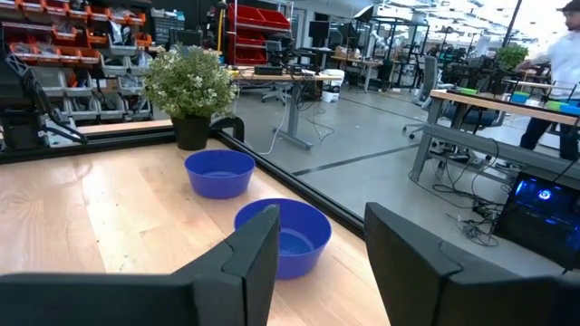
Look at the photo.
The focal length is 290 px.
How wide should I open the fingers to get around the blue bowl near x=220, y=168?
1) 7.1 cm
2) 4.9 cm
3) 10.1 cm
3
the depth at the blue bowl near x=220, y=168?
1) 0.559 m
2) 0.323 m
1
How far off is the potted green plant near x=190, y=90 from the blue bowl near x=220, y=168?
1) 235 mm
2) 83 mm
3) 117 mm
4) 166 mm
4
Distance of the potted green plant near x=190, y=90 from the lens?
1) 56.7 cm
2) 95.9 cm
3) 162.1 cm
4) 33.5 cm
1
